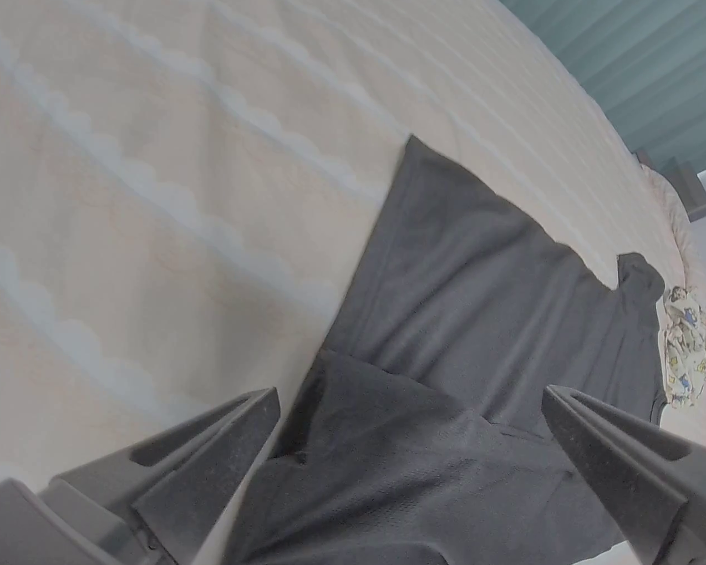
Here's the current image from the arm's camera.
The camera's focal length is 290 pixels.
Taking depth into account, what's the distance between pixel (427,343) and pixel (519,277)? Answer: It comes to 114 millimeters.
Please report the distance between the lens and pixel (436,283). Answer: Close to 174 millimeters.
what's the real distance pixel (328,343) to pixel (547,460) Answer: 189 millimeters
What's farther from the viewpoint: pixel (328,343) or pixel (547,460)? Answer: That would be pixel (547,460).
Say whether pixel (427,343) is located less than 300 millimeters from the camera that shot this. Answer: Yes.
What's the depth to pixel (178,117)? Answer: Somewhere near 142 millimeters.
